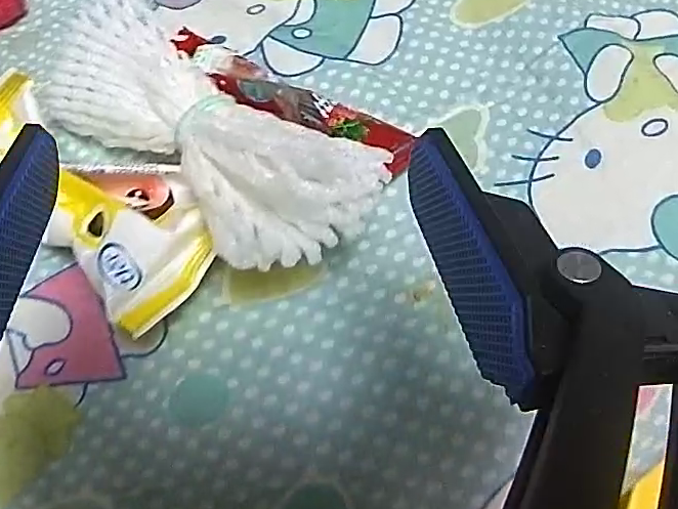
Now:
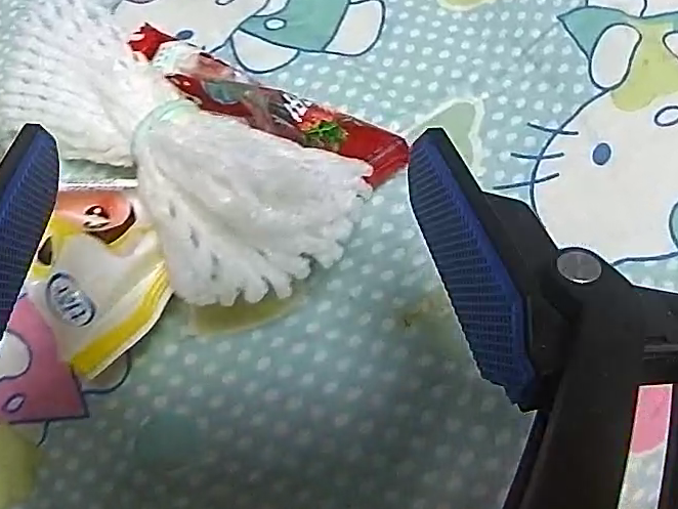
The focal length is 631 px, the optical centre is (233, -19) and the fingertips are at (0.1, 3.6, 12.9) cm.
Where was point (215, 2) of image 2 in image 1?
[246, 11]
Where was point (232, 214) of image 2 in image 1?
[272, 190]
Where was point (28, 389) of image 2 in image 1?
[68, 354]
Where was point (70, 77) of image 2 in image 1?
[117, 71]
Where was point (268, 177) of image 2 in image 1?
[308, 155]
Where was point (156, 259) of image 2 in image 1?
[196, 234]
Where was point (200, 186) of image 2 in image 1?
[244, 166]
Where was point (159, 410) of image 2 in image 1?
[192, 371]
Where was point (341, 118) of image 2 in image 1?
[362, 117]
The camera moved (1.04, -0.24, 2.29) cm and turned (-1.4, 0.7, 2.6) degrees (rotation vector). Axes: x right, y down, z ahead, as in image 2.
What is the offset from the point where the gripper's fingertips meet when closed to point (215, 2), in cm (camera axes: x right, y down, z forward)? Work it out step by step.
In image 1: (246, 11)
Lens distortion: small
With the camera's turn undone = (246, 11) rotated by (1.4, -0.7, -2.6) degrees = (239, -5)
Disparity in x = 239 - 215 = 24 px
Pixels from centre = 239 - 233 = 6 px
Depth = (focal length · move right - pixels from centre · move ahead) / disparity = (631 · 1.04 - 6 · 2.29) / 24 = (656.24 - 13.74) / 24 = 642.5 / 24 = 26.8 cm
Right of the camera = (x - centre x) · depth / focal length = (215 - 233) · 26.8 / 631 = -0.8 cm
Down from the camera = (y - centre y) · depth / focal length = (2 - (-19)) · 26.8 / 631 = 0.9 cm
Offset = (right, down, depth) - fingertips = (-0.8, 0.9, 26.8) - (0.1, 3.6, 12.9) = (-0.9, -2.7, 13.9) cm
If I closed now, would that point be between the fingertips? no
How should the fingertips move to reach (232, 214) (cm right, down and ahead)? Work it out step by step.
In image 1: (272, 190)
Lens distortion: small
With the camera's turn undone = (272, 190) rotated by (1.4, -0.7, -2.6) degrees = (273, 171)
Disparity in y = 171 - 214 = -43 px
Pixels from centre = 171 - (-19) = 190 px
Depth = (focal length · move down - pixels from centre · move ahead) / disparity = (631 · (-0.24) - 190 · 2.29) / (-43) = (-151.44 - 435.1) / (-43) = -586.54 / (-43) = 13.6 cm
Right of the camera ≈ 0.0 cm
Down from the camera ≈ 5.3 cm
Offset = (right, down, depth) - fingertips = (0.0, 5.3, 13.6) - (0.1, 3.6, 12.9) = (-0.1, 1.7, 0.7) cm
If I closed now, would that point be between the fingertips? maybe
